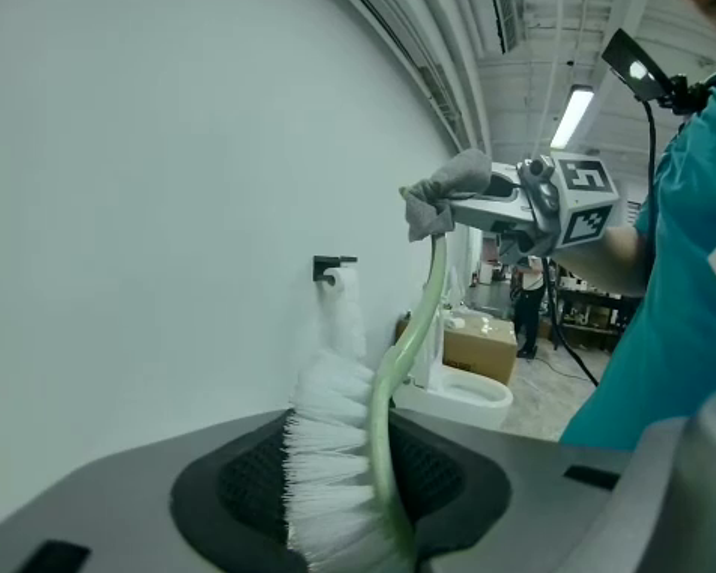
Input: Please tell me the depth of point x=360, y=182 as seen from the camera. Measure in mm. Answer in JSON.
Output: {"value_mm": 1084}
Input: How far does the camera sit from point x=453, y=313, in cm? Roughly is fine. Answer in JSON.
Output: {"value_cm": 176}
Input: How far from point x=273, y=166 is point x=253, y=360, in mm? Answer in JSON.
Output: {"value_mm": 638}
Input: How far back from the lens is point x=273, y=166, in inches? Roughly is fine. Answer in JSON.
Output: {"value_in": 26}
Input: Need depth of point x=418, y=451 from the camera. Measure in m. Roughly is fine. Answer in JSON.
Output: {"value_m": 0.08}
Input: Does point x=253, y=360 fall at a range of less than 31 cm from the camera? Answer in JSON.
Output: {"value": false}
